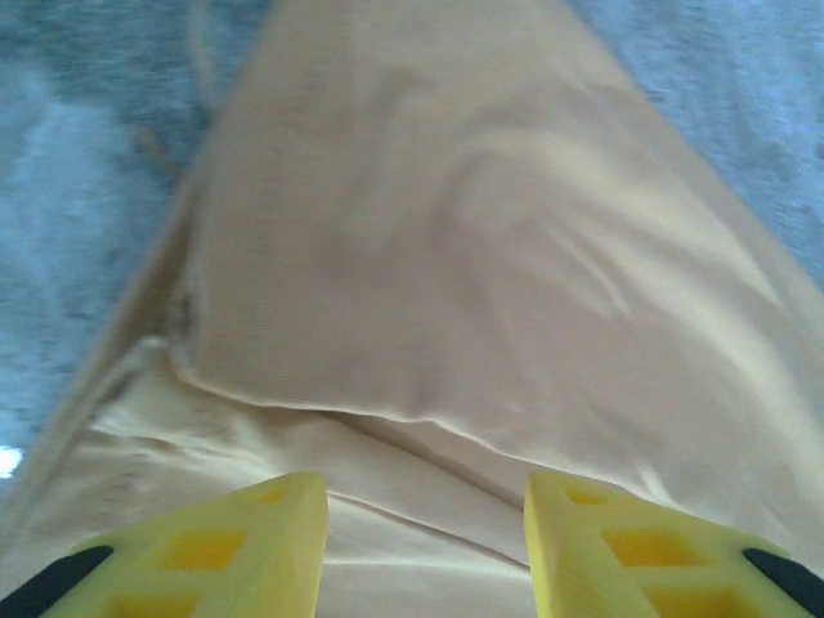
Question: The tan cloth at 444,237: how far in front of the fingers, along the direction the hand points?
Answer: Approx. 5.1 cm.

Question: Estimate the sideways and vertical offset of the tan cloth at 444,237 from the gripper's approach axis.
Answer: Right 0.5 cm / up 3.4 cm.

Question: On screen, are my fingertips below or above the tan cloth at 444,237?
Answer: Below.

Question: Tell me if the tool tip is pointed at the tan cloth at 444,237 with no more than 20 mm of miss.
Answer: no

